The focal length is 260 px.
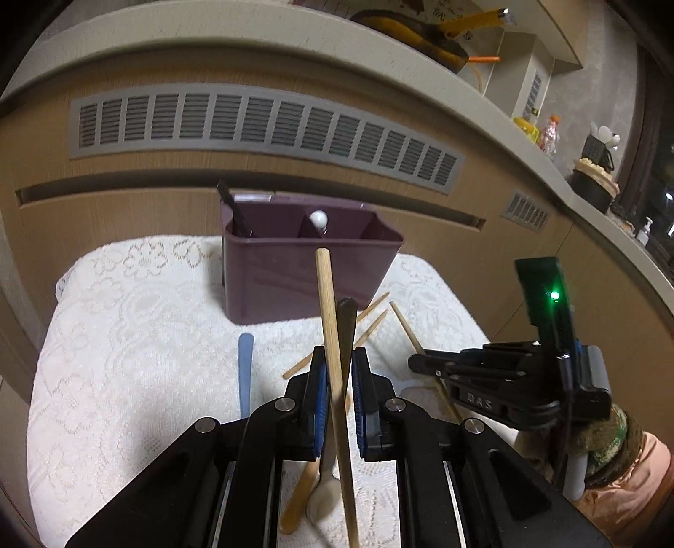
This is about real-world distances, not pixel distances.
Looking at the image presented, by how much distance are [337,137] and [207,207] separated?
188 mm

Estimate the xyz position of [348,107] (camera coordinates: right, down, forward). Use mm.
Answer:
(13, -218, 265)

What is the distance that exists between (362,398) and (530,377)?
0.410ft

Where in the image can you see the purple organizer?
(311, 274)

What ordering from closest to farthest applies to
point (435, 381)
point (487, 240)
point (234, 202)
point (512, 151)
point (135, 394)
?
point (135, 394)
point (234, 202)
point (435, 381)
point (512, 151)
point (487, 240)

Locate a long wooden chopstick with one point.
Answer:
(330, 320)

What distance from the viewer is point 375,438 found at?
2.67 inches

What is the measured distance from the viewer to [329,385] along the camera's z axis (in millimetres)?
100

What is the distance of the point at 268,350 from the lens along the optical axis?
239mm

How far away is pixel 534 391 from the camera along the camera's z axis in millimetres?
113

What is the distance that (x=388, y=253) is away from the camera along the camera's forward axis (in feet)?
0.881

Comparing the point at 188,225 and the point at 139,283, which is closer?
the point at 139,283

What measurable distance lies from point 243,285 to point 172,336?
0.093 meters

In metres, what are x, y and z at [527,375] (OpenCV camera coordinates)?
(0.125, 0.059, 0.130)

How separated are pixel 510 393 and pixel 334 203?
0.864ft

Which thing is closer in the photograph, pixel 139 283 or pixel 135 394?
pixel 135 394

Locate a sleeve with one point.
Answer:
[624,463]

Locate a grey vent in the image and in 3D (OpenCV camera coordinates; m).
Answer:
(261, 122), at (-0.087, -0.187, 0.246)

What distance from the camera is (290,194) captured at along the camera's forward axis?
0.327 m

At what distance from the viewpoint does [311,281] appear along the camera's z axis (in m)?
0.250

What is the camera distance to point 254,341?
242 mm
